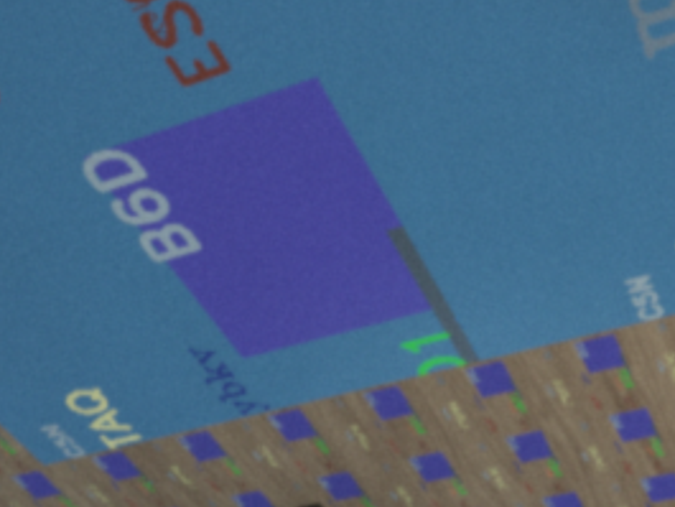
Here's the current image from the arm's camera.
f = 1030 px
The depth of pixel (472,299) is 47.9 centimeters.
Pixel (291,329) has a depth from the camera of 51.0 centimeters.
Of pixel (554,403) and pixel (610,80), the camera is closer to pixel (610,80).
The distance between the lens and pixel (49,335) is 53.8 centimeters.
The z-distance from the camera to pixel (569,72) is 39.1 centimeters.
